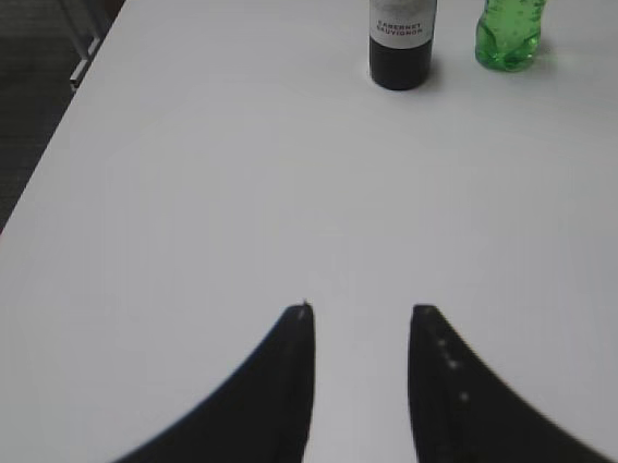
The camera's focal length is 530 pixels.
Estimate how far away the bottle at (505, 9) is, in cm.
52.1
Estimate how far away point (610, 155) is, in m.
0.486
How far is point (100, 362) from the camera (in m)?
0.380
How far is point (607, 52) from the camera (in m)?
0.586
